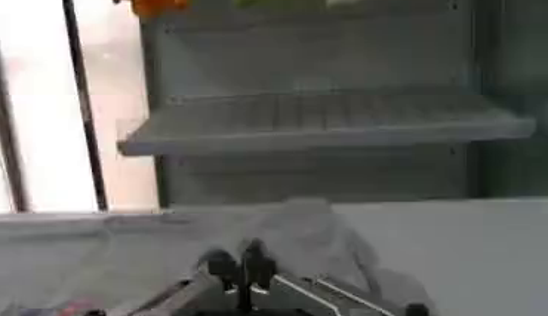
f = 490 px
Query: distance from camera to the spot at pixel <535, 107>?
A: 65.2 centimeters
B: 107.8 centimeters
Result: B
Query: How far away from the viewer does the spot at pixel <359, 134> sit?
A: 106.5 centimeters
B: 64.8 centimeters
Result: A
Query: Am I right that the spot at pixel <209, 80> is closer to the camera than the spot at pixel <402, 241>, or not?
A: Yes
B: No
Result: B
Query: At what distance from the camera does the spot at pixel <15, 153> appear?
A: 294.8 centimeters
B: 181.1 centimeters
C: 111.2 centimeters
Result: B
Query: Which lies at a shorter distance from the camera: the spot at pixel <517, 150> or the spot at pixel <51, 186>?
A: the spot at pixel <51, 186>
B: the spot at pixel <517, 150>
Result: B
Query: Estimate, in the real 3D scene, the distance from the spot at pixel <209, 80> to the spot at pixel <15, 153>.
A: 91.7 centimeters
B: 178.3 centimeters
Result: A
